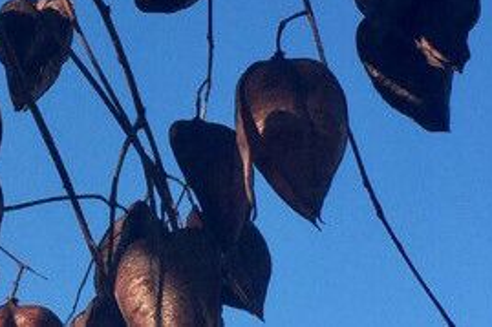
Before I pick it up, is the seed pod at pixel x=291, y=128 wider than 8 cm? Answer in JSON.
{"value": false}
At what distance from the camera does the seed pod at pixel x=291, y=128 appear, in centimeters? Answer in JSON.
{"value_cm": 71.0}
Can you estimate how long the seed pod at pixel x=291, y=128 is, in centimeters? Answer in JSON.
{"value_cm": 4.7}
